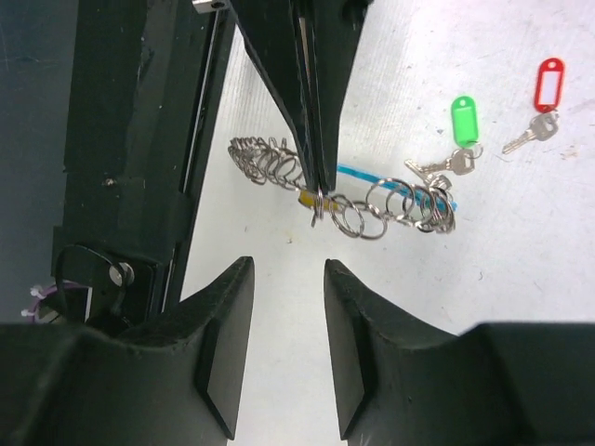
The red-tagged key at column 548, row 84 is the target; the vertical direction the blue segment needs to travel in the image is up.
In the camera's frame, moving the red-tagged key at column 548, row 84 to where the green-tagged key at column 463, row 122 is takes 0.076 metres left, 0.033 metres down and 0.013 metres forward.
To avoid the blue segment, the gripper should sidestep left.
